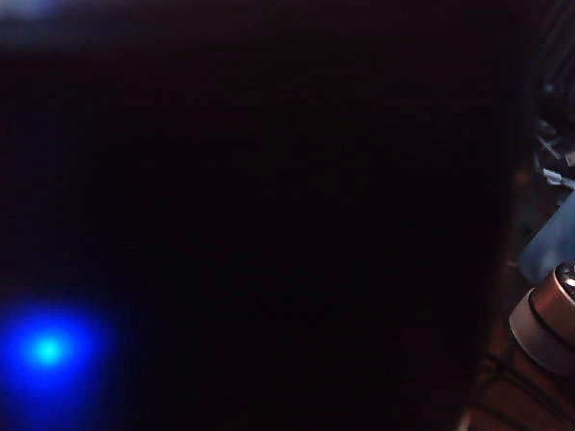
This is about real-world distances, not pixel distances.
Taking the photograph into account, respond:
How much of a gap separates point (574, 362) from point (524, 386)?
0.040 m

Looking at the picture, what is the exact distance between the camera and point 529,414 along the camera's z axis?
27.3cm

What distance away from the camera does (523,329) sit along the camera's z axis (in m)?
0.317

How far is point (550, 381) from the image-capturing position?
301 millimetres

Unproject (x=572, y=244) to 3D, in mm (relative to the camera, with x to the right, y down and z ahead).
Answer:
(243, 25, 367)

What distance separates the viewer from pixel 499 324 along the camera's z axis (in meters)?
0.336

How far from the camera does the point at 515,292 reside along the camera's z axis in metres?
0.376

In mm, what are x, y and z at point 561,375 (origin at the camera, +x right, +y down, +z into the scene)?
(192, 113, 302)

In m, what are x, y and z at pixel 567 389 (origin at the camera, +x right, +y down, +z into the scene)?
(0.196, 0.121, 0.300)

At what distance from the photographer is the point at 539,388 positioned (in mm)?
293

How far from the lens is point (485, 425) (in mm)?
256

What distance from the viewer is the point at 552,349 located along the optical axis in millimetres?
301

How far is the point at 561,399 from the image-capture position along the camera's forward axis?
291 mm
